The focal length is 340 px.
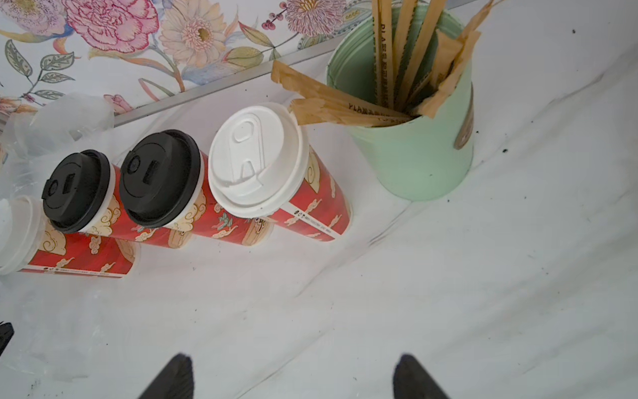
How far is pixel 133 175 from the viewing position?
0.295m

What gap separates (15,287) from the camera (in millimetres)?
624

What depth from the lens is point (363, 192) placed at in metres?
0.403

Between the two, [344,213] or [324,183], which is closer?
[324,183]

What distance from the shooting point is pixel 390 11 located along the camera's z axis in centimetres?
26.1

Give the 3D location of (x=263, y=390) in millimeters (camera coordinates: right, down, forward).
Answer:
(-64, 196, 380)

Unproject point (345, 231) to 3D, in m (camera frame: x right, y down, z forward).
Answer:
(0.029, 0.033, 0.397)

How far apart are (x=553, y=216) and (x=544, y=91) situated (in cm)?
12.2

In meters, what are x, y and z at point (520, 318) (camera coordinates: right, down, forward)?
(0.172, 0.095, 0.313)

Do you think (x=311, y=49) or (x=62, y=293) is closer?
(x=311, y=49)

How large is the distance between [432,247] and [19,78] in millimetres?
769

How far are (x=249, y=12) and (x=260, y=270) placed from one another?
34.9 centimetres

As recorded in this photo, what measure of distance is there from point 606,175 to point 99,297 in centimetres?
66.2

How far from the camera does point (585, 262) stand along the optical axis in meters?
0.308

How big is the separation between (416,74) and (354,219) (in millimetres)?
164

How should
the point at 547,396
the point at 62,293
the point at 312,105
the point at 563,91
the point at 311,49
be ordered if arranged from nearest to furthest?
1. the point at 312,105
2. the point at 547,396
3. the point at 563,91
4. the point at 311,49
5. the point at 62,293

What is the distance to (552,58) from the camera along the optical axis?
36.7 cm

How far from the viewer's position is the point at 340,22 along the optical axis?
501mm

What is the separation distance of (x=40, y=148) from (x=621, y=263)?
0.868 metres

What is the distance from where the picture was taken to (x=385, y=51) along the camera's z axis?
0.284 meters

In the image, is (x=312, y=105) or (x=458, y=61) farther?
(x=312, y=105)

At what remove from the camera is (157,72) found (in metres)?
0.584

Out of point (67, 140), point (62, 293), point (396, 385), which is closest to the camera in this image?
point (396, 385)
